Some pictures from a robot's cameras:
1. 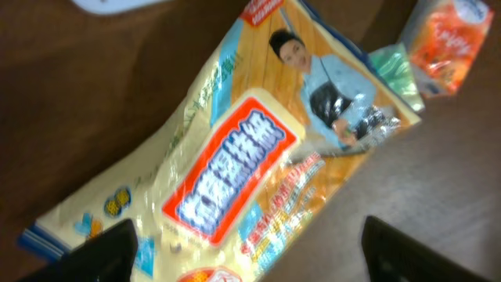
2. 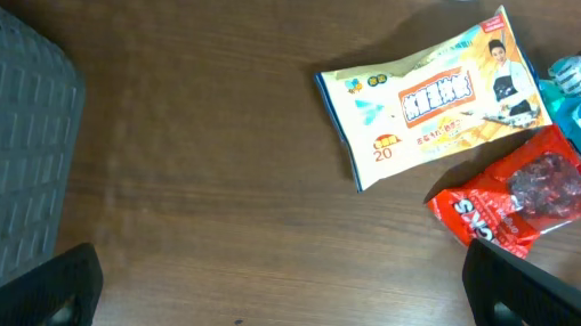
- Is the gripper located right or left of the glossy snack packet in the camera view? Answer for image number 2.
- Left.
